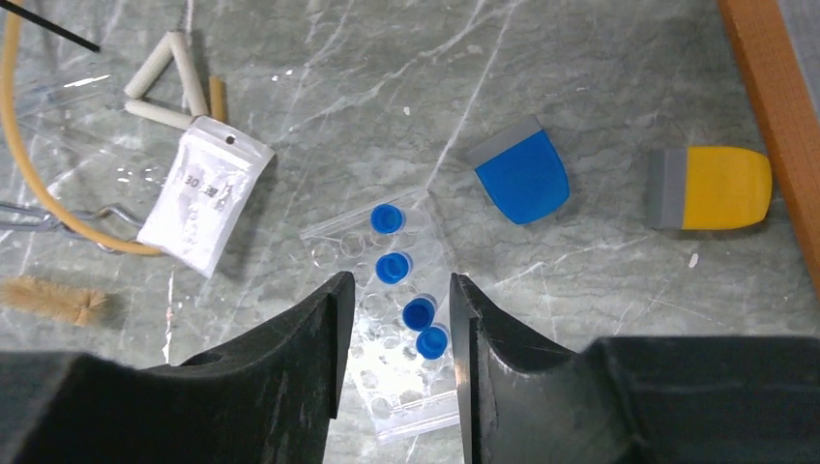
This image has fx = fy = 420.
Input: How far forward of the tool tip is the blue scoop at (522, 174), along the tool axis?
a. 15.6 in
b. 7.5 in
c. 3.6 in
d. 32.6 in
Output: c
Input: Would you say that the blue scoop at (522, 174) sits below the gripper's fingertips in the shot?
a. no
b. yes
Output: a
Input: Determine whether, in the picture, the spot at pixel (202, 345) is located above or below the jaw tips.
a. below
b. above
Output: a
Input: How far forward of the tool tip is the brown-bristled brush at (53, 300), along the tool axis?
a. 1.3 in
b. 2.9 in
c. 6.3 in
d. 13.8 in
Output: b
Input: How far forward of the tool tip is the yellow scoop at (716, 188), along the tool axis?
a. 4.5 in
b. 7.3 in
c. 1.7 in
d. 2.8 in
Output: d
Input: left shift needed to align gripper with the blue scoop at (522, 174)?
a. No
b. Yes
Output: a
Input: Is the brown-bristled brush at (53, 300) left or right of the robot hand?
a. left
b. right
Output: a
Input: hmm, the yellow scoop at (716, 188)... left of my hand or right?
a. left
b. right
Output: b
